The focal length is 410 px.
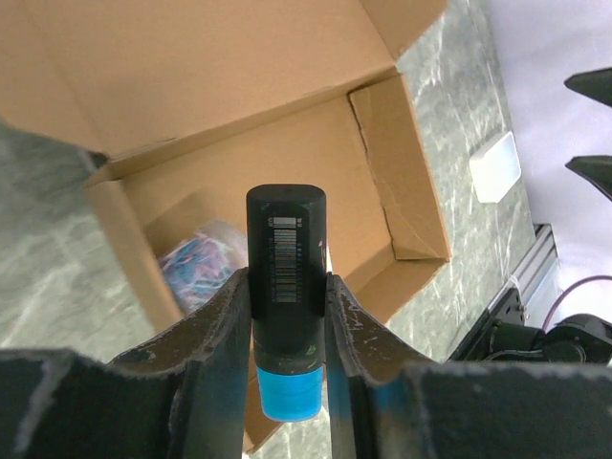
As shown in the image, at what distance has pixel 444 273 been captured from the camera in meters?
0.51

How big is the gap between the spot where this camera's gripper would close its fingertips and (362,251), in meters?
0.27

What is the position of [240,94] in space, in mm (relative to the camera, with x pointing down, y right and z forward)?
(-83, -40, 255)

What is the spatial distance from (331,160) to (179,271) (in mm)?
190

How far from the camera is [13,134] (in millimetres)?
226

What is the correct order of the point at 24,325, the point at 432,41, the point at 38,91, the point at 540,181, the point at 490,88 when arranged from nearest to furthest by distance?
the point at 38,91, the point at 24,325, the point at 432,41, the point at 490,88, the point at 540,181

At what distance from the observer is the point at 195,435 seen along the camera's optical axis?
0.06 metres

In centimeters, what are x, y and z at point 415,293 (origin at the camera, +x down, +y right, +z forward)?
(5.7, 9.8, 36.7)

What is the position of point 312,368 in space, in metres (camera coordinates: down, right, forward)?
(0.052, 0.002, 0.154)

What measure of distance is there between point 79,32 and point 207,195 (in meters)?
0.13

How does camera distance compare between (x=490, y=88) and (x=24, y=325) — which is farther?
(x=490, y=88)

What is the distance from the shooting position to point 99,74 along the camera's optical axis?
0.685 ft

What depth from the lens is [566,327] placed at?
0.48m

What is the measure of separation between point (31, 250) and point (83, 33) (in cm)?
12.0

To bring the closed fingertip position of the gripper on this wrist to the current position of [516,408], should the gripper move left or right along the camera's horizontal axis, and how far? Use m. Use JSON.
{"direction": "right", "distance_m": 0.021}

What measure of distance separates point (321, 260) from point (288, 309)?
0.02 metres

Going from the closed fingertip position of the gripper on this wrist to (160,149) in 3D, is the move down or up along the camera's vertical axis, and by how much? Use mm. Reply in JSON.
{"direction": "up", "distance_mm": 62}

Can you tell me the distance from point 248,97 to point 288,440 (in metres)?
0.28

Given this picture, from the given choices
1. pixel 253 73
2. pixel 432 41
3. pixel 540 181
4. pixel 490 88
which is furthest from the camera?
pixel 540 181

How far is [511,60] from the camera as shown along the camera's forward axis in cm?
65.0

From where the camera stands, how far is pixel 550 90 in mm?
638

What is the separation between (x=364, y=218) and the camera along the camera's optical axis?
411 millimetres

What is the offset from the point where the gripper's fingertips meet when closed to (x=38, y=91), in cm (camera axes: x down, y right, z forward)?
(-7.8, -11.0, 2.8)

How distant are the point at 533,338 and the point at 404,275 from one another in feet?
0.81

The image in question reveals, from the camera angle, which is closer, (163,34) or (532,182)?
(163,34)

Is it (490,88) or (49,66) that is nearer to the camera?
(49,66)

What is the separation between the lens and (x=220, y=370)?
0.259 feet
